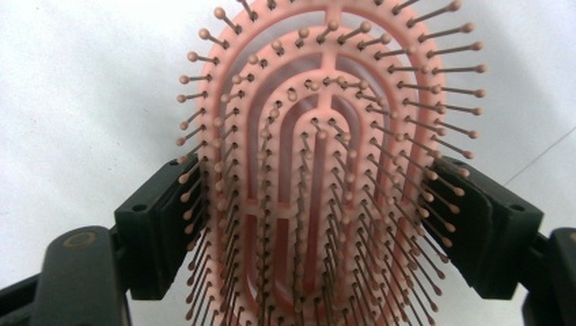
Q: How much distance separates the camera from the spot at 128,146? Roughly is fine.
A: about 4 inches
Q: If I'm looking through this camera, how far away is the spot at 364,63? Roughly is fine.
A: about 3 inches
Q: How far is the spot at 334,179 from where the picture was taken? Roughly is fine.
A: about 3 inches
